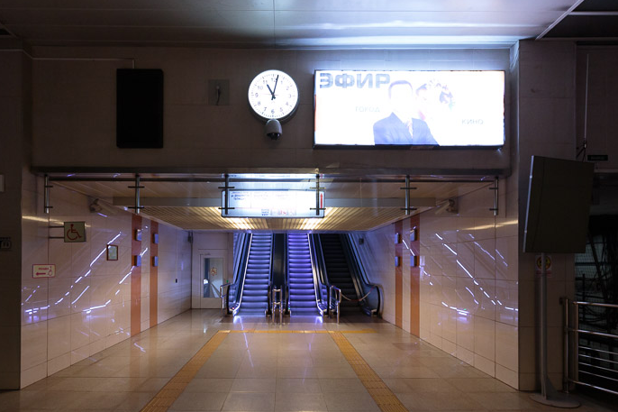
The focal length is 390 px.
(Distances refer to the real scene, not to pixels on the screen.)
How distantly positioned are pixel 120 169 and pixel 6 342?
2.31m

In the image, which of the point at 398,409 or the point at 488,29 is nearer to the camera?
the point at 398,409

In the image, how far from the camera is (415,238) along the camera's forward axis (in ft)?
26.0

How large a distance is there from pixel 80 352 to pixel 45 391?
4.58 ft

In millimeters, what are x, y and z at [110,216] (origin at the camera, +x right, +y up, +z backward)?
(-3452, -192, -6552)

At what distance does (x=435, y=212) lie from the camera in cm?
698

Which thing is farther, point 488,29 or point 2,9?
point 488,29

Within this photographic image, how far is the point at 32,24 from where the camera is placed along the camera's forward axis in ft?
13.5

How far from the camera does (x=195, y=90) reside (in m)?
4.66

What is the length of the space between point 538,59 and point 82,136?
537cm

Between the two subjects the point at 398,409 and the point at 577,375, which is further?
the point at 577,375

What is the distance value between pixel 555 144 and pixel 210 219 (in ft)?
19.2

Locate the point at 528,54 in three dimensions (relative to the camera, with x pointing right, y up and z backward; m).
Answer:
(2.49, 1.71, -4.83)

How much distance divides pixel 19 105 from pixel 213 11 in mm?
2474

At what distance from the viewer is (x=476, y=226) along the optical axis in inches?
219

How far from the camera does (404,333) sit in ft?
26.2

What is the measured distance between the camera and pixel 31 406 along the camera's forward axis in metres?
3.57

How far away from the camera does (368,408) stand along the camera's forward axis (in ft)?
12.3

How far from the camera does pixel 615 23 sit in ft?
14.8

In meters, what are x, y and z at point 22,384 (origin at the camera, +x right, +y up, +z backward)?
(-3.24, -2.01, -4.07)

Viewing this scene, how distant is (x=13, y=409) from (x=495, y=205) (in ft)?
18.7
